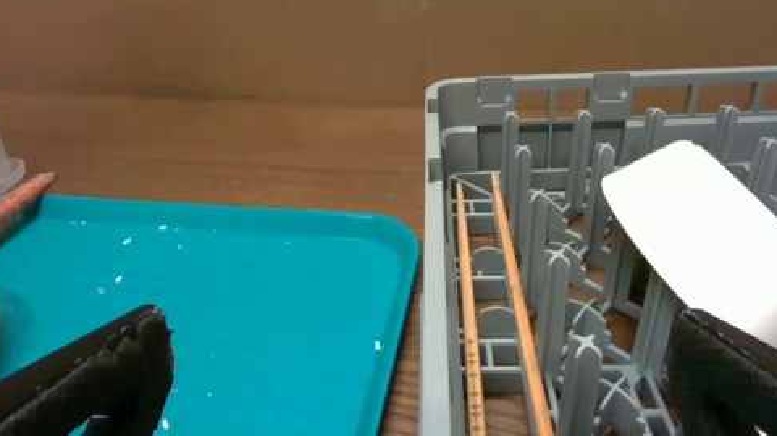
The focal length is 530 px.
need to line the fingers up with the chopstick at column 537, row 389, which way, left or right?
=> right
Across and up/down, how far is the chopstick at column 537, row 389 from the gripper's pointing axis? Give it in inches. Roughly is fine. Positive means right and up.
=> [2, -5]
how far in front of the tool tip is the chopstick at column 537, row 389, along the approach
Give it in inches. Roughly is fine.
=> 4
